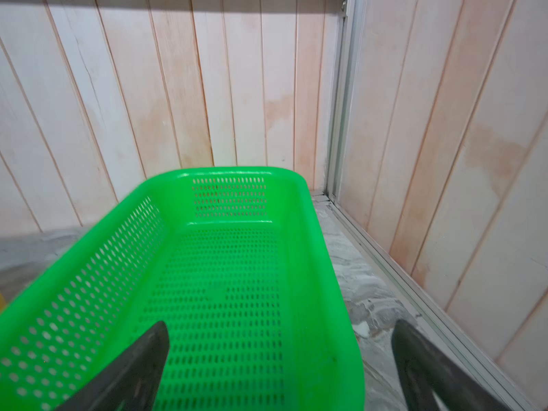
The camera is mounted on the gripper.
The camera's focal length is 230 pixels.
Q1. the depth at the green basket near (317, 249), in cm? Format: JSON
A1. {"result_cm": 22.8}

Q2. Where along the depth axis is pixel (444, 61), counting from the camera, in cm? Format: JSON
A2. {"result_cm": 27.4}

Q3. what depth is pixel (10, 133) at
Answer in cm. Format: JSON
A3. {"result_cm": 41.0}

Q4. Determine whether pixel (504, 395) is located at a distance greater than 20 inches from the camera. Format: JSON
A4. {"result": false}

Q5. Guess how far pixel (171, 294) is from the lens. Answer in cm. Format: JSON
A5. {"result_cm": 30.5}

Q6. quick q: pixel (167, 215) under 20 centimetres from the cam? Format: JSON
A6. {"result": false}

